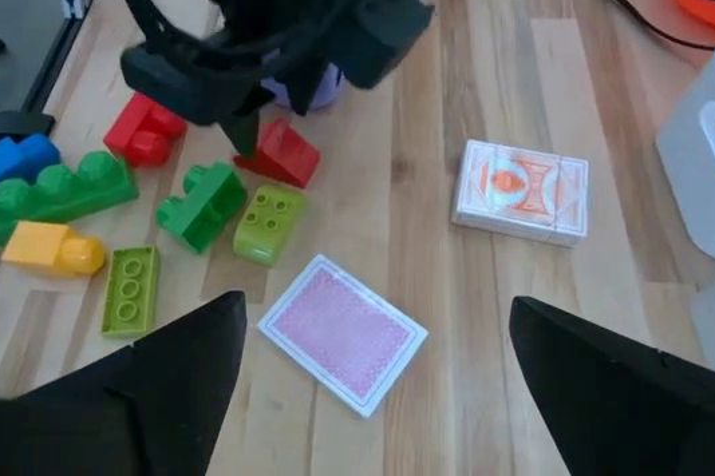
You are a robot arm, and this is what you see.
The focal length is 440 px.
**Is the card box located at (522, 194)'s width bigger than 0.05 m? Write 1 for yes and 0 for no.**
1

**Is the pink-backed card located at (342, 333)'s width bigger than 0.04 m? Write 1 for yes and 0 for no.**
1

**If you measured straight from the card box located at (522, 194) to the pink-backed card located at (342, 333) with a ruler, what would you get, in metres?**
Approximately 0.166 m

